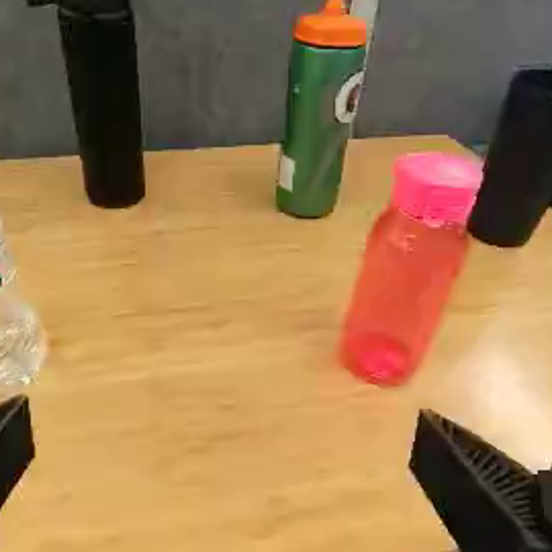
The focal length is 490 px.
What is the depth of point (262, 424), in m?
0.356
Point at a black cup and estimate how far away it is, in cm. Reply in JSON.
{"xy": [536, 154], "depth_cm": 47.2}
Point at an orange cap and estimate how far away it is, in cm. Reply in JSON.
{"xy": [332, 27], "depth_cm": 45.7}
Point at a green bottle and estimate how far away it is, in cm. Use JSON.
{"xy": [317, 140], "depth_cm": 51.6}
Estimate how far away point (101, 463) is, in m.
0.329
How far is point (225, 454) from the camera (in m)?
0.336
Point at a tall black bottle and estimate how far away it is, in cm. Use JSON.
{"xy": [103, 103], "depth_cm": 50.9}
